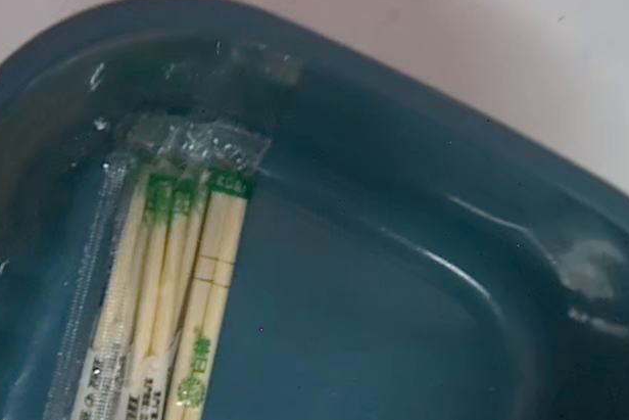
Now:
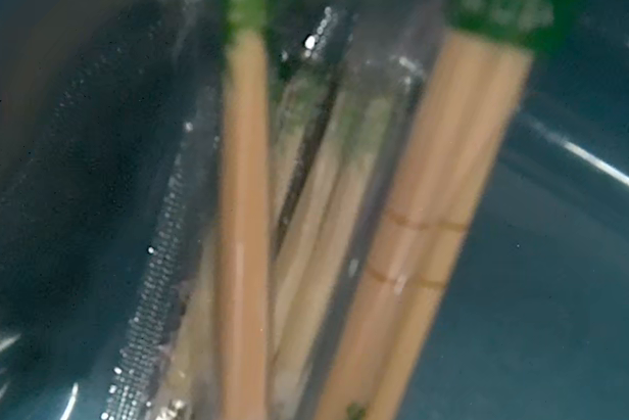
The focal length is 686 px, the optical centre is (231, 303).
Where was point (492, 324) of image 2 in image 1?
[284, 300]
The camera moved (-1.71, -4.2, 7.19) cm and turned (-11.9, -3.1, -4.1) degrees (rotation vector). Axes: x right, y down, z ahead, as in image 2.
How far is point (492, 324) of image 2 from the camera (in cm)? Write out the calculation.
Match in image 1: (284, 300)
Lens distortion: small
With the camera's turn undone = (284, 300) rotated by (11.9, 3.1, 4.1) degrees = (329, 160)
Parallax in y = 160 − 324 = -164 px
Pixels from centre = 160 − 303 = -143 px
Depth = (focal length × move down − pixels from centre × move ahead) / parallax = (686 × (-4.2) − (-143) × 7.19) / (-164) = (-2881.2 − (-1028.17)) / (-164) = -1853.03 / (-164) = 11.3 cm
